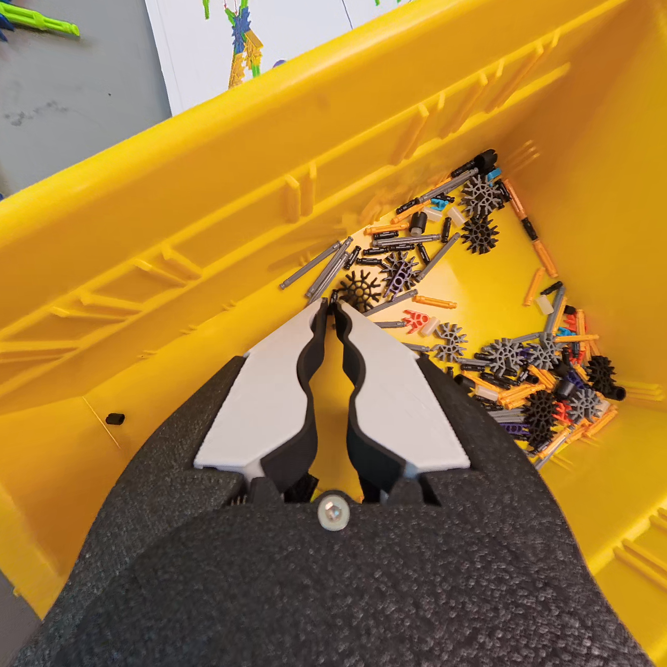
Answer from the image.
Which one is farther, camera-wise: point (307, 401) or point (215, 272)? point (215, 272)
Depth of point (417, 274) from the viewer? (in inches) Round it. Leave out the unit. 6
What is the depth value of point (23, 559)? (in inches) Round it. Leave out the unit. 4
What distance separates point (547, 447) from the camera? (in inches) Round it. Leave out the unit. 7
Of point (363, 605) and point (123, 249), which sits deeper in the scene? point (123, 249)
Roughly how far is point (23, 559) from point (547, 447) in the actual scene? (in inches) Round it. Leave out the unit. 10
